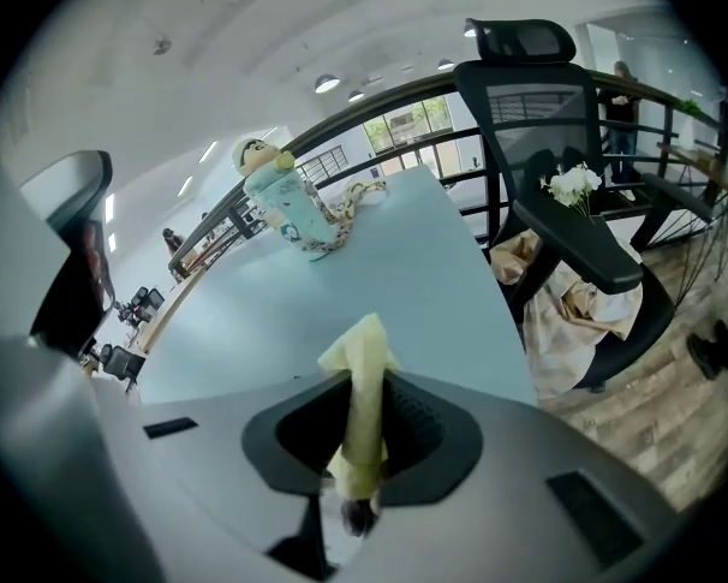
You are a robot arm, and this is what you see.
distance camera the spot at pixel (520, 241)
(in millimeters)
415
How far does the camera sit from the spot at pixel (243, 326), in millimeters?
271
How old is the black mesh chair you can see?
I can't tell the chair's age from a photo.
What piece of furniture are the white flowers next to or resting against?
The black office chair
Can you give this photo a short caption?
Gripper holding yellow cloth in an office
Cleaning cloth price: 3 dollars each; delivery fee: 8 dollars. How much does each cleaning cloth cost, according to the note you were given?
3 dollars
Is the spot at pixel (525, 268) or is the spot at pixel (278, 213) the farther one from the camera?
spot at pixel (525, 268)
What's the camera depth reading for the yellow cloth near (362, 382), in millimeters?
95
